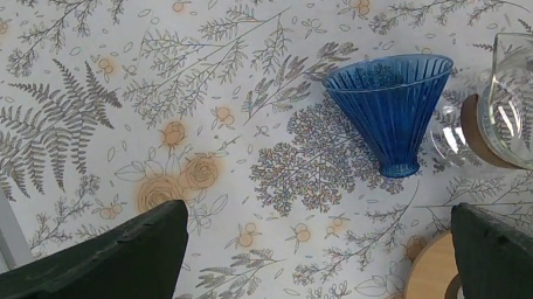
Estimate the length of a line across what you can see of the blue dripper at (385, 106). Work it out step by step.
True size: about 8.2 cm
Edge pixels: (323, 85), (429, 121)
Size in pixels = sqrt((429 - 323)^2 + (121 - 85)^2) = 112 px
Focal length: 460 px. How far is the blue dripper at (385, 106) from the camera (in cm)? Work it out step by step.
Depth = focal length * true size / size in pixels = 460 * 8.2 / 112 = 33.7 cm
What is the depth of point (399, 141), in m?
0.33
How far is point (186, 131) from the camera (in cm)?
37.9
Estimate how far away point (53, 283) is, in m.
0.08
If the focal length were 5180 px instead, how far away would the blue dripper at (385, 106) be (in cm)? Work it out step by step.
Depth = focal length * true size / size in pixels = 5180 * 8.2 / 112 = 379.2 cm
